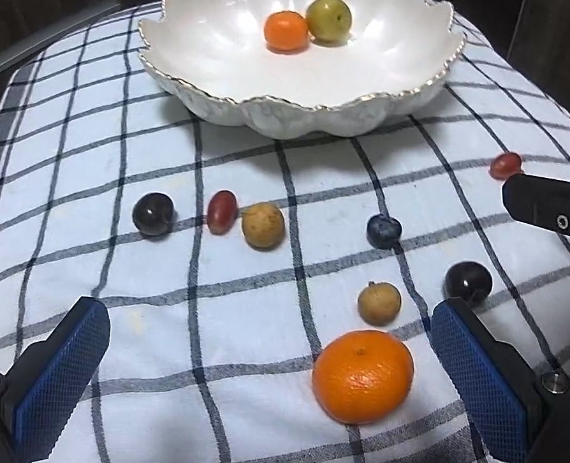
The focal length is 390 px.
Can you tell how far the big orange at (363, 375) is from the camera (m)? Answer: 0.158 m.
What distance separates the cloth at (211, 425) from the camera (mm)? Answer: 175 mm.
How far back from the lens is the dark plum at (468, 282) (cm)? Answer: 19.7 cm.
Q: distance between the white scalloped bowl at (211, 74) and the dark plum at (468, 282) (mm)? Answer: 280 mm.
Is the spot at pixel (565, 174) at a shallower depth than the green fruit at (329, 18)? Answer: Yes.
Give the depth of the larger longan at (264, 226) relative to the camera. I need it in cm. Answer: 22.6 cm.
